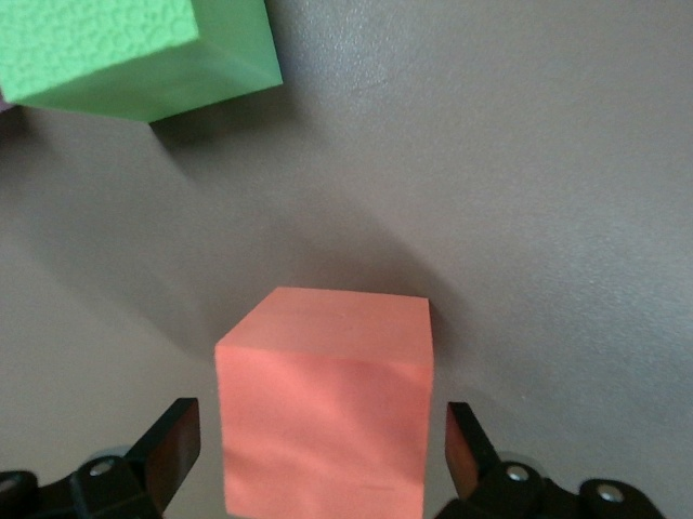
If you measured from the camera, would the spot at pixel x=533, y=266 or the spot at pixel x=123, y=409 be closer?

spot at pixel x=533, y=266

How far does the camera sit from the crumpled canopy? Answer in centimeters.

Not in frame

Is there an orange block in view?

Yes

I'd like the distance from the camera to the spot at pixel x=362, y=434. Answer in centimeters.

11.7

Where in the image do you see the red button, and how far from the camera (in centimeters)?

Red button not visible

